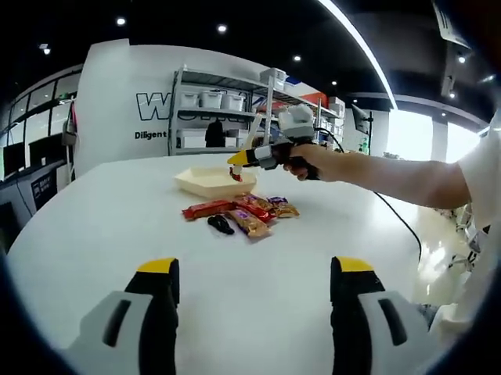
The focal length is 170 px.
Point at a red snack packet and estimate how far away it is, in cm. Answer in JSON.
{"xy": [220, 206], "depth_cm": 27.6}
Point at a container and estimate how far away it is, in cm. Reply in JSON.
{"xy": [211, 99], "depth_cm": 196.5}
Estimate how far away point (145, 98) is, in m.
1.854
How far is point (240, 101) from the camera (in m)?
2.214
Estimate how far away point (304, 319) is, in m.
0.100
